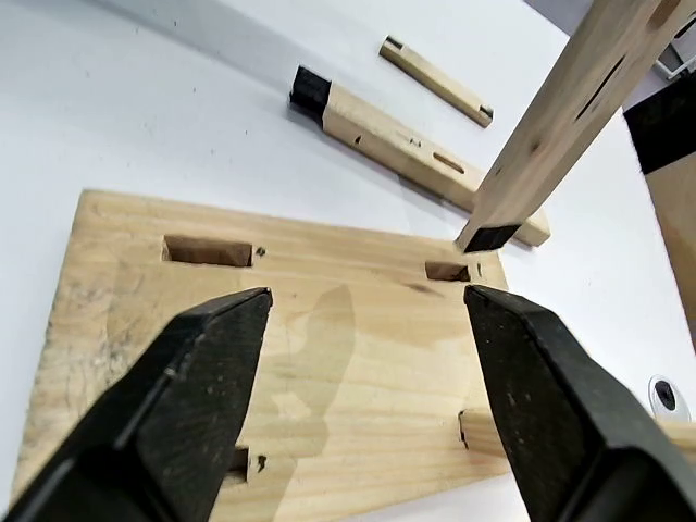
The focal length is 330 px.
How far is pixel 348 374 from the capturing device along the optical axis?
0.153 m

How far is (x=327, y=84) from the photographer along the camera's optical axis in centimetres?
24.3

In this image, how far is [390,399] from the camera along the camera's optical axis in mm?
156

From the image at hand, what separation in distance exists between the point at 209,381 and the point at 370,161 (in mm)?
229

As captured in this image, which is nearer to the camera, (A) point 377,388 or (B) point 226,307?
(B) point 226,307

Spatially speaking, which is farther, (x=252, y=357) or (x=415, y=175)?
(x=415, y=175)

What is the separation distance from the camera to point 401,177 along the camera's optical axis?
26.9 cm

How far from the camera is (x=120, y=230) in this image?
136 millimetres

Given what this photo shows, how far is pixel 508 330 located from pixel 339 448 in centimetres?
9.7

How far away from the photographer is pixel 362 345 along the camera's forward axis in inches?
6.38

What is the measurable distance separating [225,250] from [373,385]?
96mm

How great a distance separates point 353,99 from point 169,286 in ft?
0.628

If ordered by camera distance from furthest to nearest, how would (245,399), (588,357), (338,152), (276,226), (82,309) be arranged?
(338,152)
(276,226)
(82,309)
(245,399)
(588,357)

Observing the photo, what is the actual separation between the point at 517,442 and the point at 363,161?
228 millimetres

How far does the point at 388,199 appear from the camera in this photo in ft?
0.829

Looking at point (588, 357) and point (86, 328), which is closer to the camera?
point (588, 357)

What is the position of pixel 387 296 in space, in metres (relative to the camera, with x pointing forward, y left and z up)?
(0.181, -0.015, -0.010)

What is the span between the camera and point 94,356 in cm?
11.3

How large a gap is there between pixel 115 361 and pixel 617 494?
14.1 cm

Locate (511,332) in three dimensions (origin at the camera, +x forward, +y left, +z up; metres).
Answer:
(0.073, -0.033, -0.012)

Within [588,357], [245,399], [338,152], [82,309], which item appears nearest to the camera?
[588,357]

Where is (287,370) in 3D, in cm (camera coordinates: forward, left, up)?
(14.2, 3.1, -4.0)

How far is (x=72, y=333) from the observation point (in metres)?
0.113
